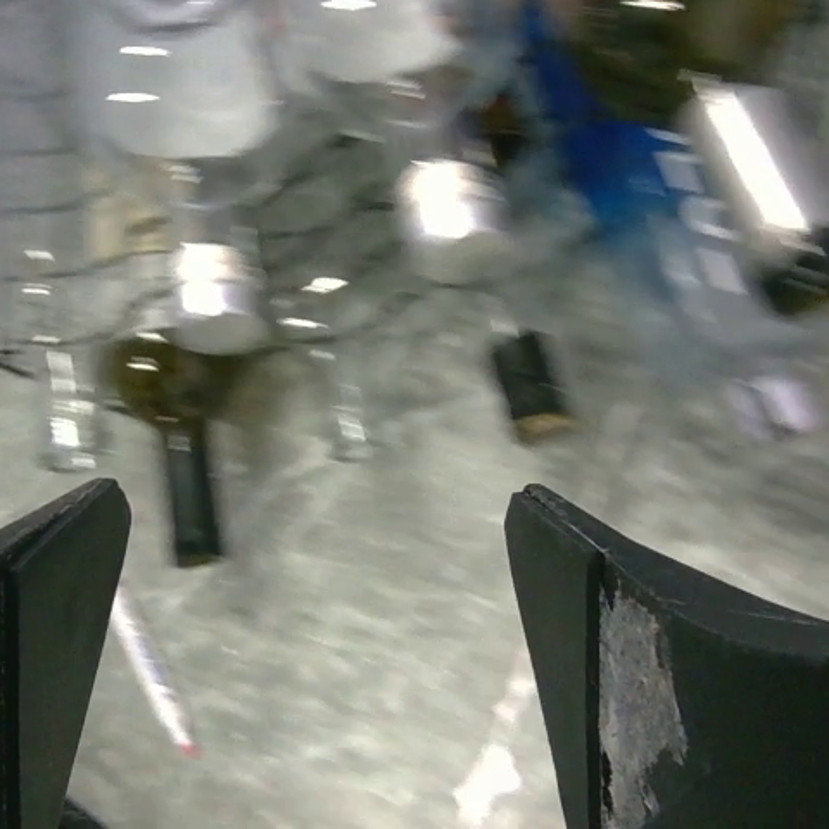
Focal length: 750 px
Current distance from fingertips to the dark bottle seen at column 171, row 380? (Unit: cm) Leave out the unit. 26.7
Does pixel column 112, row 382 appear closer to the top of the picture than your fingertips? yes
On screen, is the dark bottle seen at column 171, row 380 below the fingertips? no
